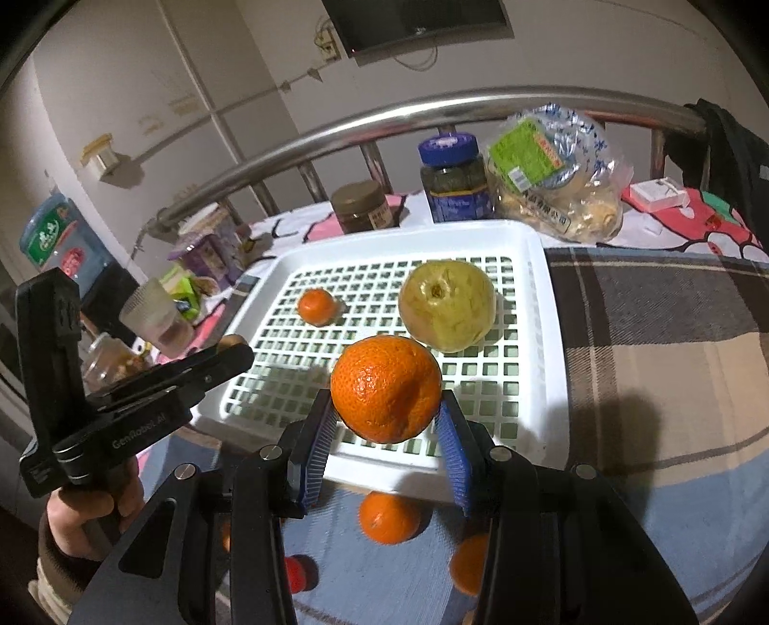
Q: Tell me how wide the large orange at (385, 378) is. Report lengths in centimetres.
A: 4.1 centimeters
Q: Which one's further back, the white slotted tray or the large orange at (385, 378)?
A: the white slotted tray
